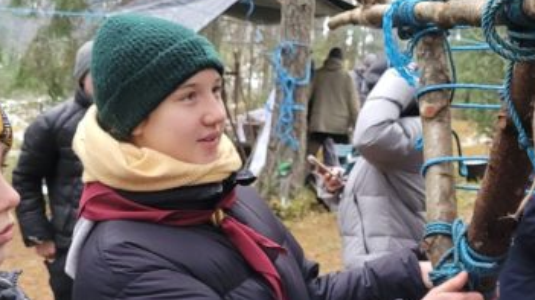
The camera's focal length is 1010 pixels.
Q: What distance separates the yellow scarf from the camera?
A. 356 cm
B. 174 cm
A: B
